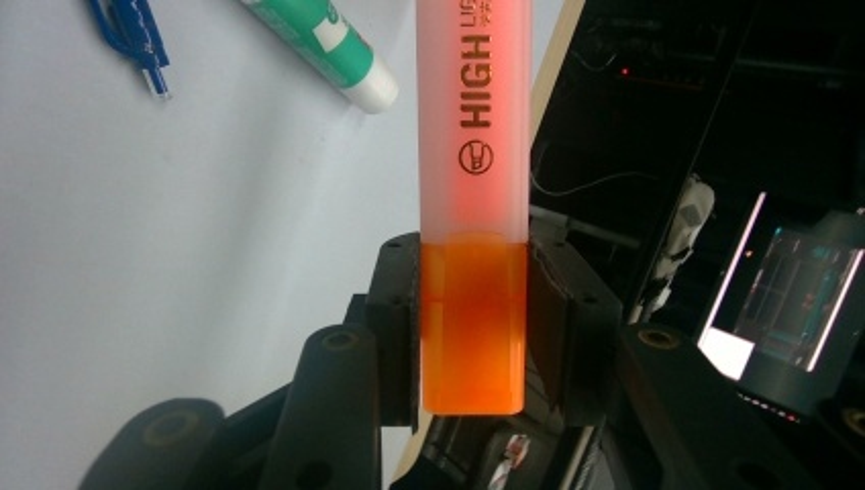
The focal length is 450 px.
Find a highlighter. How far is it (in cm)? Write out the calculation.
Location: (472, 31)
Endpoints: (421, 207), (527, 207)
Size in pixels = 527 - 421 = 106 px
Physical size ~ 2.0 cm
Distance = focal length * physical size / size in pixels = 450 * 2.0 / 106 = 8.5 cm
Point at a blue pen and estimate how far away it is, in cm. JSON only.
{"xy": [133, 39], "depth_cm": 14.0}
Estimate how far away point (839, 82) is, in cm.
164.4
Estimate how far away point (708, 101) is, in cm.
106.4
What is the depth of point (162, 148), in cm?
16.7
